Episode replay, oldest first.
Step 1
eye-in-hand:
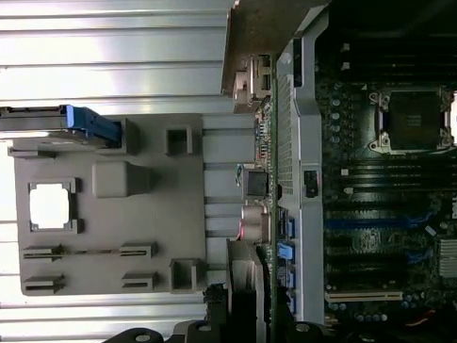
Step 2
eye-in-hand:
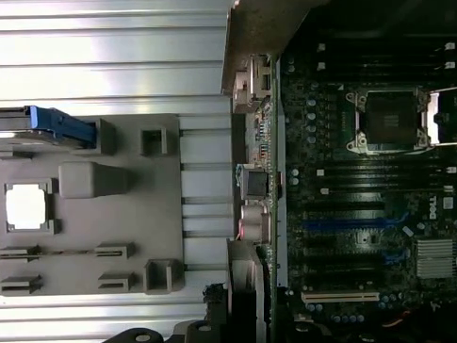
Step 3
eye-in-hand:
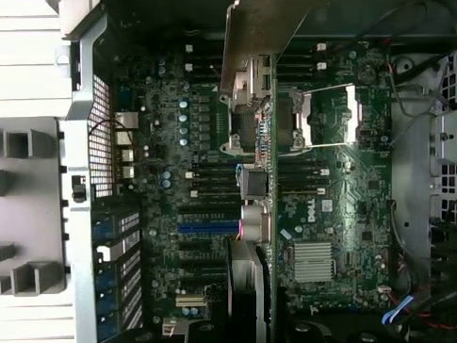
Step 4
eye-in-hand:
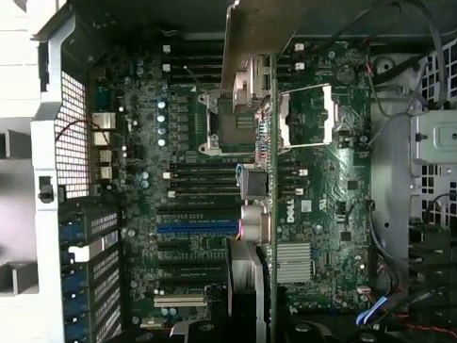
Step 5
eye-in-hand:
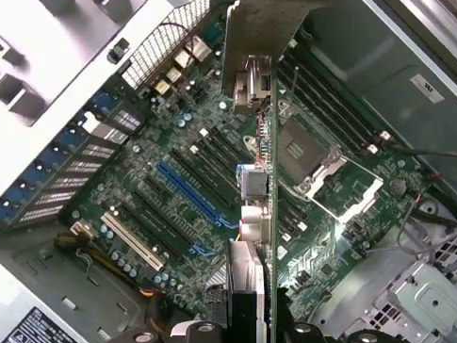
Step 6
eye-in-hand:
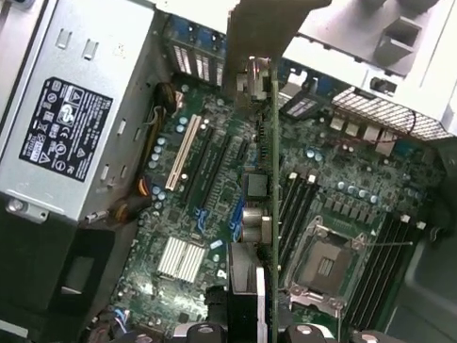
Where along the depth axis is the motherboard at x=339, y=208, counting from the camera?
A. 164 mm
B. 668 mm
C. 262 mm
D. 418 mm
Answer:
D
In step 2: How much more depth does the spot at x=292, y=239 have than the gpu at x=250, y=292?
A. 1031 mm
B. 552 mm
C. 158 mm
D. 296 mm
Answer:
D
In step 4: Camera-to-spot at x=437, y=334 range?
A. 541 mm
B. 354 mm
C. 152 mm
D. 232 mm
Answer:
B
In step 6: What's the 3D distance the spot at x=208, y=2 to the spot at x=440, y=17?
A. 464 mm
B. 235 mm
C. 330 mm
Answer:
C
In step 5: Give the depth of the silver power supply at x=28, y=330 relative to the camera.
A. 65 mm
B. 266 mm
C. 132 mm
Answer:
B
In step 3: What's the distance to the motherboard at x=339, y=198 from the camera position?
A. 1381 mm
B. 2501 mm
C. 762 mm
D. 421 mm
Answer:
D
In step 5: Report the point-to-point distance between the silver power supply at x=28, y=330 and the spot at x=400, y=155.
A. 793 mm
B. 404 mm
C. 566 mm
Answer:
B
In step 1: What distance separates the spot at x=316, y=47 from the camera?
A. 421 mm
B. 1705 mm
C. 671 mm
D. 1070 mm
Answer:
A
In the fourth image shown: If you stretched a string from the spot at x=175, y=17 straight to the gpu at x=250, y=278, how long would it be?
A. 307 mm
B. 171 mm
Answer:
A
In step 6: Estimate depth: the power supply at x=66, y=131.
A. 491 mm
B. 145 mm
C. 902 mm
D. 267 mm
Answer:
D
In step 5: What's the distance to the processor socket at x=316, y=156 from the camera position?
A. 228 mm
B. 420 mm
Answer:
B
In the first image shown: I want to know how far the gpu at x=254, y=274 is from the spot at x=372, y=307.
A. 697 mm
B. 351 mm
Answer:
B
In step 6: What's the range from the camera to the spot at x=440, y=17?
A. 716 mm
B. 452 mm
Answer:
B
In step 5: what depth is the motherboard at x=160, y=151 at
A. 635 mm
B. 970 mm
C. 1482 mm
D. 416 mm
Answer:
D
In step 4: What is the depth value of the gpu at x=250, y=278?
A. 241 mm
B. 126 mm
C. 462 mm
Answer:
B
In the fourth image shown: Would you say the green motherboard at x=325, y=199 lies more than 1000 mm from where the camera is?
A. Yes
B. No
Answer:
B
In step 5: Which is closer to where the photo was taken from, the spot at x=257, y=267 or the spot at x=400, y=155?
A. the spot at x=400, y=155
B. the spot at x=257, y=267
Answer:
B
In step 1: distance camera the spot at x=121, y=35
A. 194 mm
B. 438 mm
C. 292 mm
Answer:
B
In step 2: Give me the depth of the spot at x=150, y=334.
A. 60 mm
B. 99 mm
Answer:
B
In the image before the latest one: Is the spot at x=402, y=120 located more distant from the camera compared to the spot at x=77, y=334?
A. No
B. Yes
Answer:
B
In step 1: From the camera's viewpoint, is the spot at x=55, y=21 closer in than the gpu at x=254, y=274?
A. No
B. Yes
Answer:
A
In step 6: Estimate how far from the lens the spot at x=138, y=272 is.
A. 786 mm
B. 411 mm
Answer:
B
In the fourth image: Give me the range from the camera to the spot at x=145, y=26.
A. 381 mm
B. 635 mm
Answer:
A
